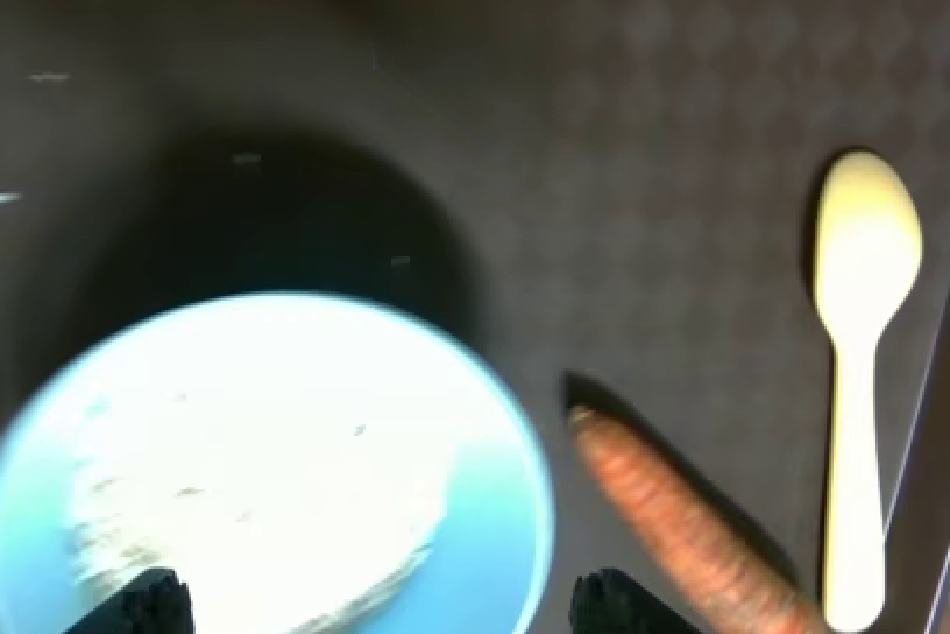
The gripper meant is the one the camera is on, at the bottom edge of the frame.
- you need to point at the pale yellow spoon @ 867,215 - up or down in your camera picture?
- Up.
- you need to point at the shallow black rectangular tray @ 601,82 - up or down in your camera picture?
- Up.
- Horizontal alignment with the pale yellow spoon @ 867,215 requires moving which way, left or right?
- Right.
